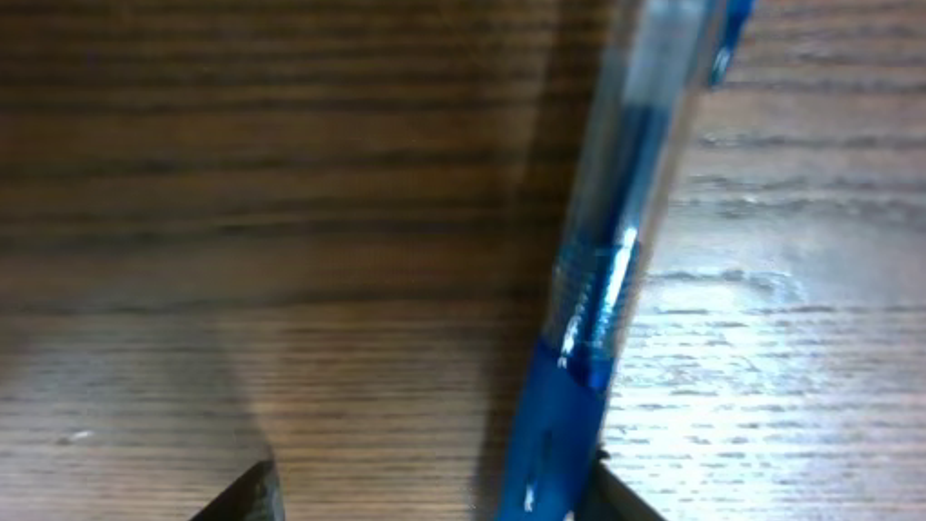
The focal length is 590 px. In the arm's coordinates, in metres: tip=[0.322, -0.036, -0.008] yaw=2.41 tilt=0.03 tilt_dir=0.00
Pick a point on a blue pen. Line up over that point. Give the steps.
Blue pen: pixel (683, 15)
Spot straight below the gripper: (429, 482)
Gap right in the image: about 0.026 m
Gap up in the image: about 0.071 m
Image right, in the arm's axes = (cos(yaw), sin(yaw)) = (cos(2.41), sin(2.41)) = (-0.744, 0.668)
Image up, in the arm's axes = (-sin(yaw), cos(yaw)) = (-0.668, -0.744)
Move = gap right * image right + gap up * image up = 0.026 * (-0.744, 0.668) + 0.071 * (-0.668, -0.744) = (-0.067, -0.035) m
Goal = tip + move = (0.322, -0.036) + (-0.067, -0.035) = (0.255, -0.071) m
Distance to move = sqrt((-0.067)^2 + (-0.035)^2) = 0.076 m
Already lined up (within 0.02 m)? 0.076 >= 0.02, so no
